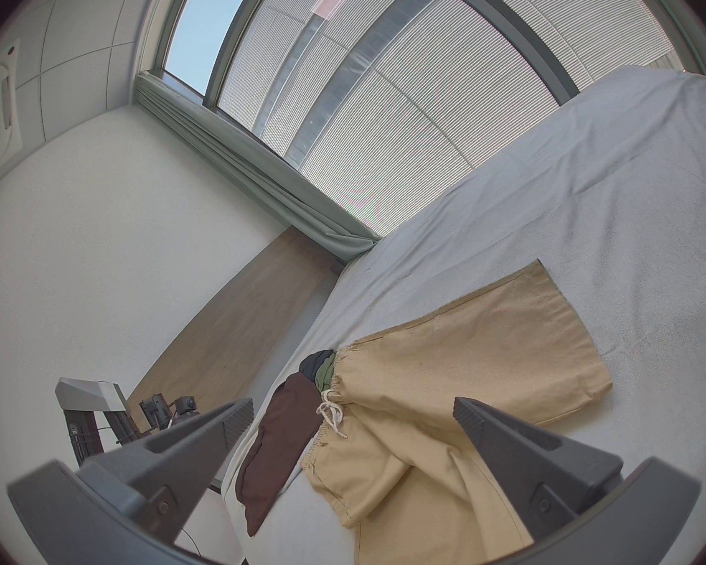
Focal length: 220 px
pixel (254, 288) range from camera: 1.10 m
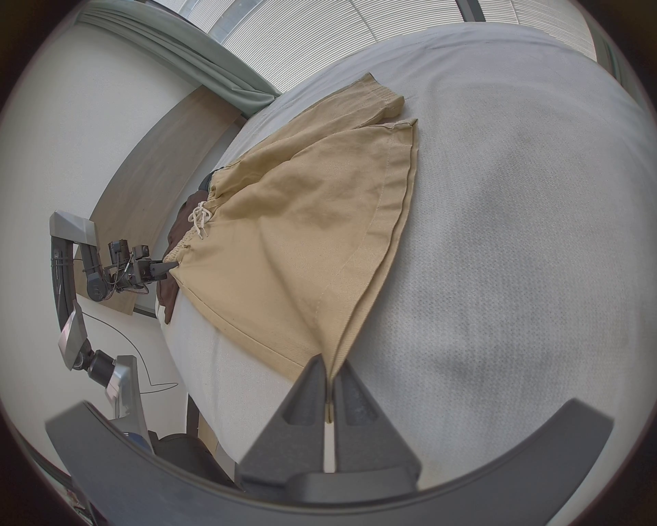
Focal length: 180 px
pixel (326, 201) range from camera: 0.14 m
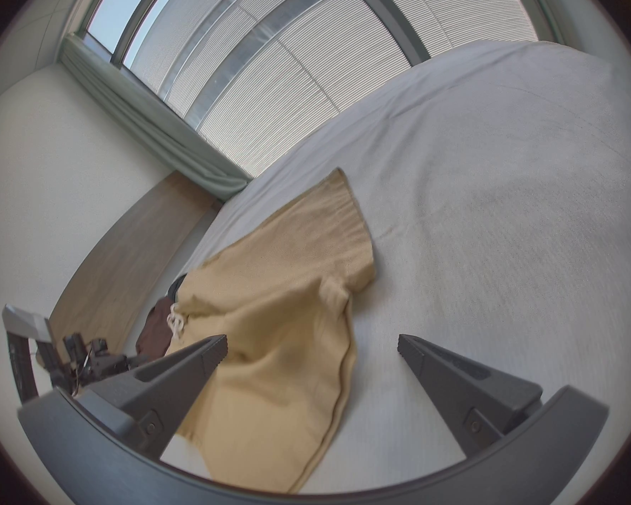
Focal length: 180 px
pixel (473, 181) range from camera: 0.12 m
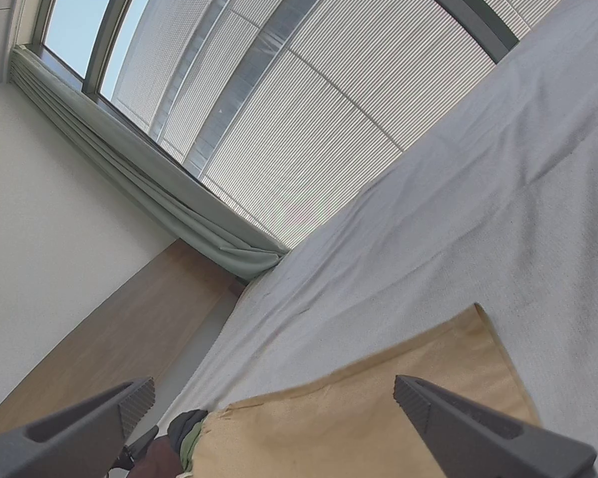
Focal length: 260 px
pixel (110, 293) range from camera: 0.96 m
